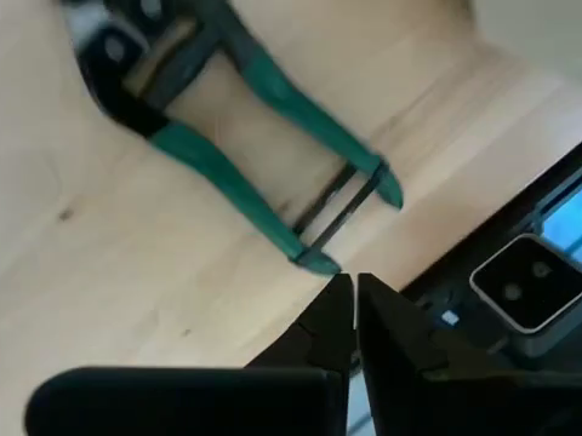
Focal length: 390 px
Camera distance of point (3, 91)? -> 0.110m
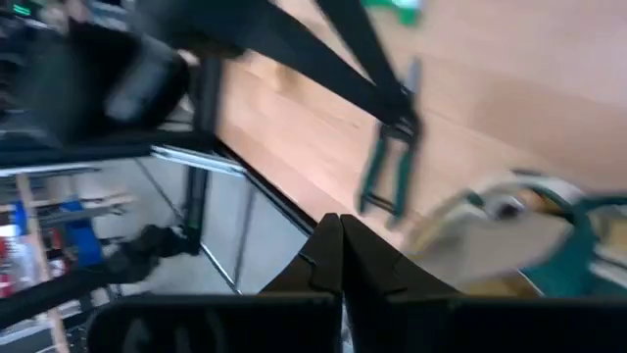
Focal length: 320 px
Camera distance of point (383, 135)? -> 0.323m
